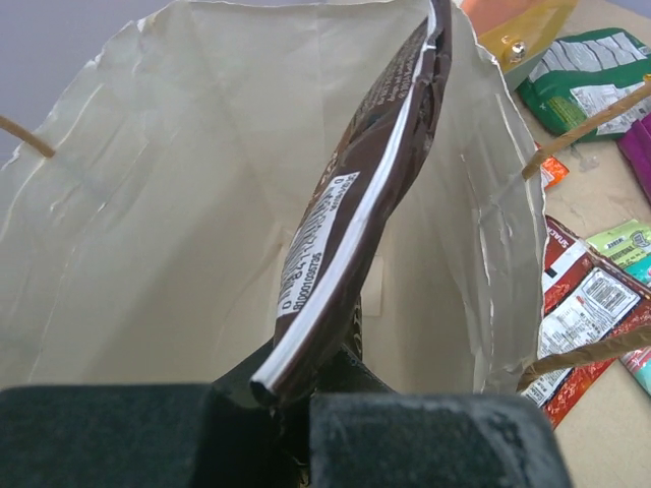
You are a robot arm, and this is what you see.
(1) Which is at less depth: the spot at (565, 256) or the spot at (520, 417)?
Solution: The spot at (520, 417)
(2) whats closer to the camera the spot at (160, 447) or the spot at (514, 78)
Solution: The spot at (160, 447)
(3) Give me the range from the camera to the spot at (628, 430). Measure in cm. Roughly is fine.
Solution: 39cm
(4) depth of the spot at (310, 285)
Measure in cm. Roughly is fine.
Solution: 7cm
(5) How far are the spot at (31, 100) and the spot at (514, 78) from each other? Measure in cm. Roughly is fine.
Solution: 52cm
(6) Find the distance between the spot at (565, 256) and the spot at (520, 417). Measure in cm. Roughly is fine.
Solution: 48cm
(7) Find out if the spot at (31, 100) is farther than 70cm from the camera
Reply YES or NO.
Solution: NO
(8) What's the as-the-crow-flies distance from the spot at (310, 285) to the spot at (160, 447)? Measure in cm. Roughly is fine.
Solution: 4cm
